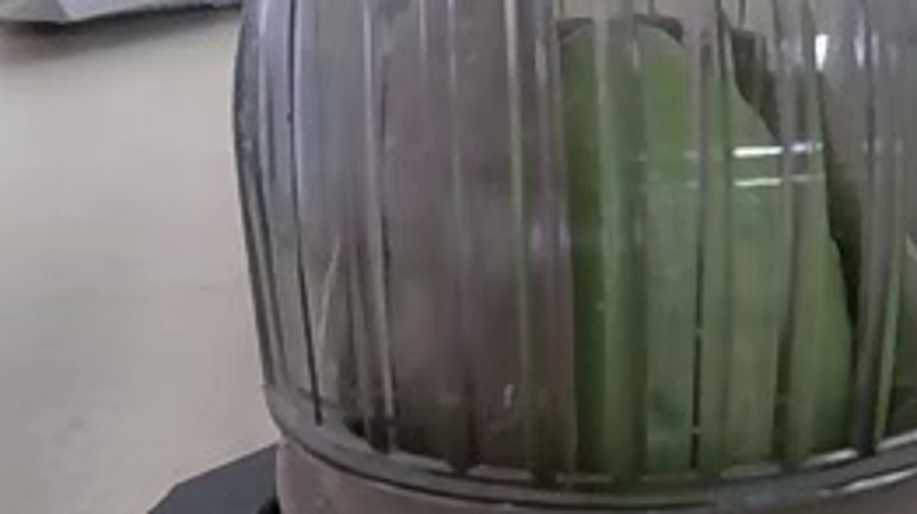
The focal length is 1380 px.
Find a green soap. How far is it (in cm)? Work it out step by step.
Pixel: (708, 277)
Edge pixels: (700, 72), (718, 470)
Apparent size = sqrt((718 - 700)^2 + (470 - 72)^2) = 398 px
Physical size ≈ 1.9 cm
Distance from the camera = focal length * physical size / apparent size = 1380 * 1.9 / 398 = 6.6 cm
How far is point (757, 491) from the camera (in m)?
0.066
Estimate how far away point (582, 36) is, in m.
0.064
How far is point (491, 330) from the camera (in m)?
0.065
